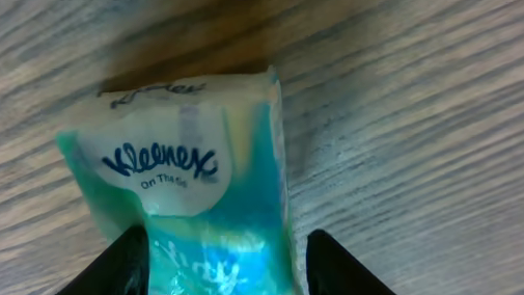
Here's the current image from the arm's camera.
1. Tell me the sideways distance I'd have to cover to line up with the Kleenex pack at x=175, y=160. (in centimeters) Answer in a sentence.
The sideways correction needed to align the end effector with the Kleenex pack at x=175, y=160 is 1.4 cm to the left.
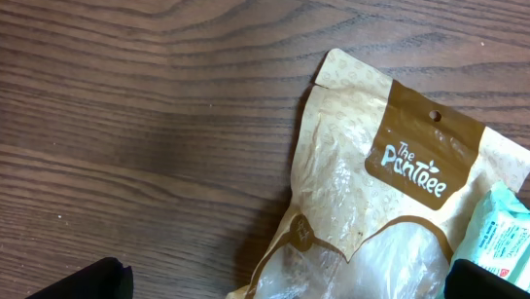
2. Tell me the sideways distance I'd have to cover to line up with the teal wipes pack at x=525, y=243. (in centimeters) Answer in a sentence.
The sideways correction needed to align the end effector with the teal wipes pack at x=525, y=243 is 14.4 cm to the right.
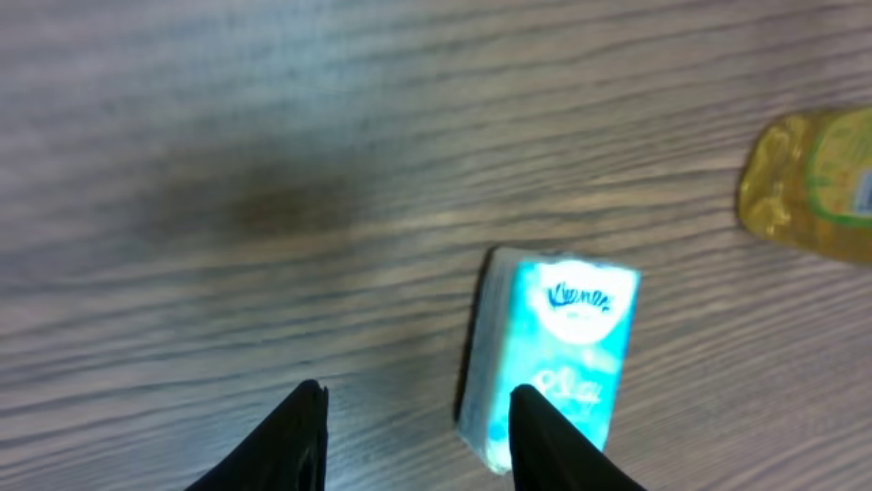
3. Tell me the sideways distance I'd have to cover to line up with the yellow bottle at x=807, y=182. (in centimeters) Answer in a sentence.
The sideways correction needed to align the end effector with the yellow bottle at x=807, y=182 is 14.6 cm to the right.
